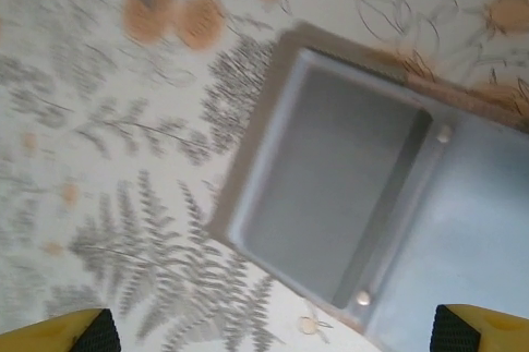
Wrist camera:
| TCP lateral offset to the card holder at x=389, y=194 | Right by 1.7 inches. |
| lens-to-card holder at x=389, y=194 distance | 6.3 inches. |
